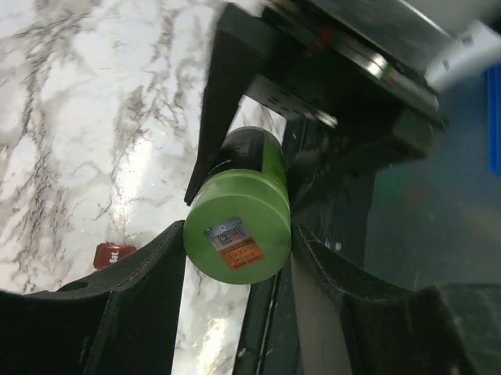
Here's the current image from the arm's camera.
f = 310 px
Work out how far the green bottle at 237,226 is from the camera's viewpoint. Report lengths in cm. 13.2 centimetres.
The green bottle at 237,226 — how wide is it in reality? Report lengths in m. 0.043 metres.
